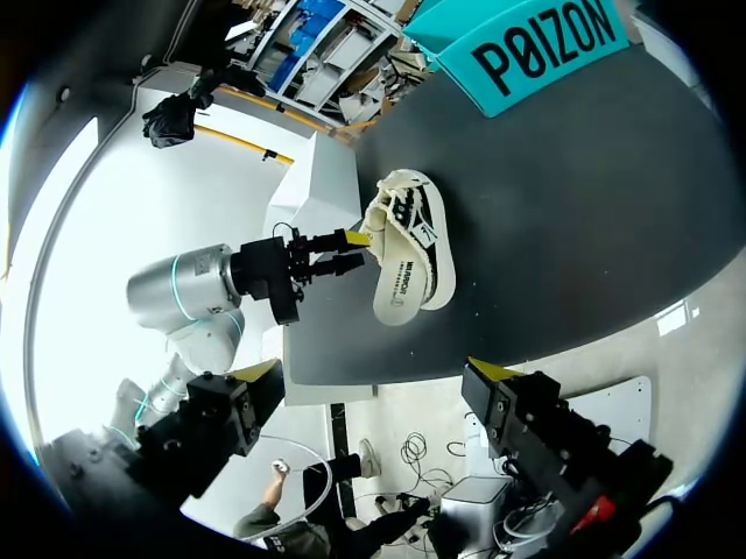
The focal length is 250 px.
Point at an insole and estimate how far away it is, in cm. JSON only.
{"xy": [400, 291], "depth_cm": 31.7}
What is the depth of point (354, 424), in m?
1.50
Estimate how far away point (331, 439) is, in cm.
147.8
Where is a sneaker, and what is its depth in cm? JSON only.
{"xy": [408, 203], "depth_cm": 33.2}
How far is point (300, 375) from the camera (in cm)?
65.8
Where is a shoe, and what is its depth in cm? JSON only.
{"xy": [368, 460], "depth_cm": 124.0}
